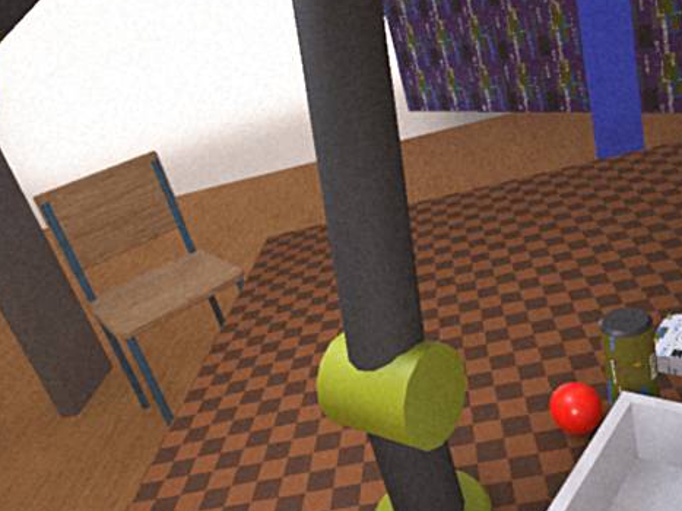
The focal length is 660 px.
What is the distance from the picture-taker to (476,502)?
63.1 centimetres

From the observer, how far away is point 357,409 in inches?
21.91

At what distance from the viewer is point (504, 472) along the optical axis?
0.703 metres

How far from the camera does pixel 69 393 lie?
254.8cm

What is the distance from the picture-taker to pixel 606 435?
0.603 m

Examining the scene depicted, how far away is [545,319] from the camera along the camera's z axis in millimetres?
947

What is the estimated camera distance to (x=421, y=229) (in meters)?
1.392

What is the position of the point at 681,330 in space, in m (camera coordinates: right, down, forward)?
(0.421, 0.093, 0.787)

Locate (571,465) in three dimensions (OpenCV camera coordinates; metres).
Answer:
(0.245, 0.223, 0.683)

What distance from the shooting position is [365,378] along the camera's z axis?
54.9 cm

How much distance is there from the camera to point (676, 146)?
1.404m
